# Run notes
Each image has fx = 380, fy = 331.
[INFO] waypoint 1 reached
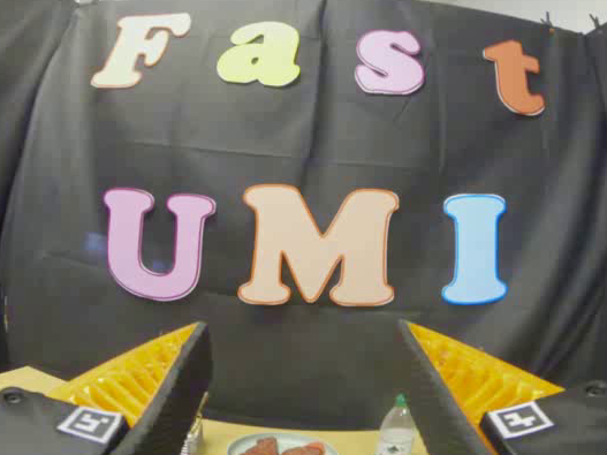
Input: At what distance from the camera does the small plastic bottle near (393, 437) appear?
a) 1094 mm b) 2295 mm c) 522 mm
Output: c
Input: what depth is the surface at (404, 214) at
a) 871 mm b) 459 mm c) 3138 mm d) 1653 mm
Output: a
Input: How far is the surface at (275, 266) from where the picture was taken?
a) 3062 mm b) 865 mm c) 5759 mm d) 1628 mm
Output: b
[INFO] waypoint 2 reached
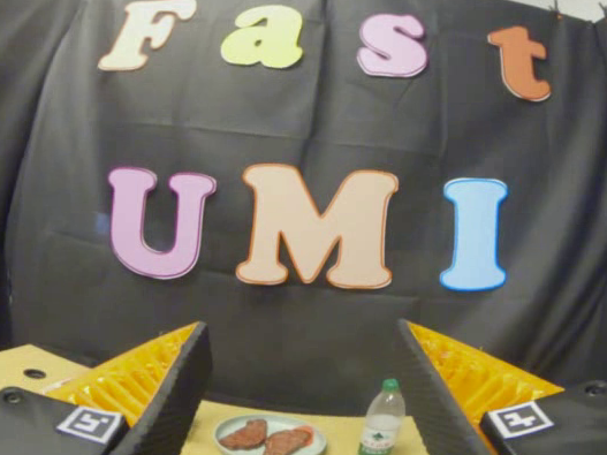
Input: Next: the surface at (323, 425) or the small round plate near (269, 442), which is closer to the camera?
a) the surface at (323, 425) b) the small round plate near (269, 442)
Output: b
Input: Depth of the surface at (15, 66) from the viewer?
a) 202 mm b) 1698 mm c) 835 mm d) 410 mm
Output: c
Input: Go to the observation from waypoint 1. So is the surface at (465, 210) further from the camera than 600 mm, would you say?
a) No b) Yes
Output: b
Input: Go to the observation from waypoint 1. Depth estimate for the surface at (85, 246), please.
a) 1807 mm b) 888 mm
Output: b
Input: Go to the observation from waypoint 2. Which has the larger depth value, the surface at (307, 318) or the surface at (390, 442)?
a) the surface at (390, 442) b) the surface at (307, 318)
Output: b
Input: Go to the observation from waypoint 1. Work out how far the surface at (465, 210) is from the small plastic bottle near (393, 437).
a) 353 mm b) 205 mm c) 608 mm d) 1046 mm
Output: c
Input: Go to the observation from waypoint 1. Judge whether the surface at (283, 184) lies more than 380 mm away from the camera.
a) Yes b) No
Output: a
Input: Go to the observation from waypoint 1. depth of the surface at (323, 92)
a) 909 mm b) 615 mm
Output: a
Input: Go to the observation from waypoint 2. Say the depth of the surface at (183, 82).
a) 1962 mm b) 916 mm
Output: b
